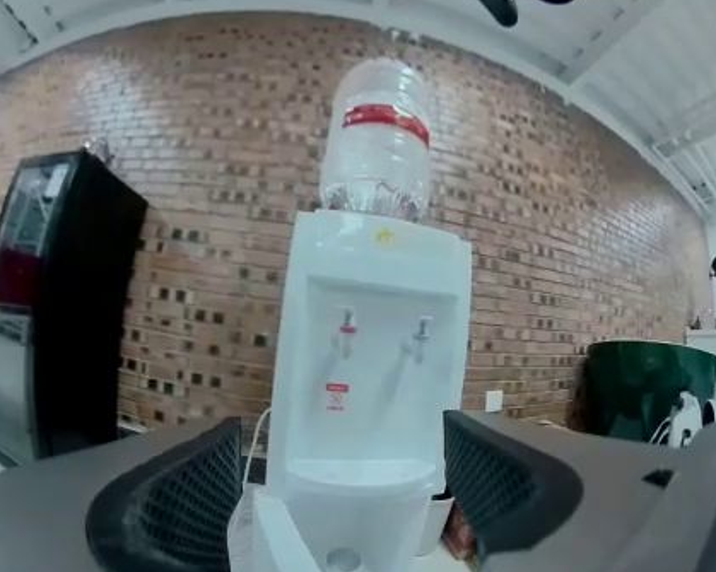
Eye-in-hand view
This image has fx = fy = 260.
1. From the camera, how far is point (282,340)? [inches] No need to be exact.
14 in.
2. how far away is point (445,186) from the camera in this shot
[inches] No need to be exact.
43 in.
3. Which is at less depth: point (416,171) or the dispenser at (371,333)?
The dispenser at (371,333).
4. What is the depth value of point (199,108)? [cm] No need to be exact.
95 cm.
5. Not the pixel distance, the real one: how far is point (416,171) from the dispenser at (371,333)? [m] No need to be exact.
0.34 m.
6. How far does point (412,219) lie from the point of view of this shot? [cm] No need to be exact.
52 cm.
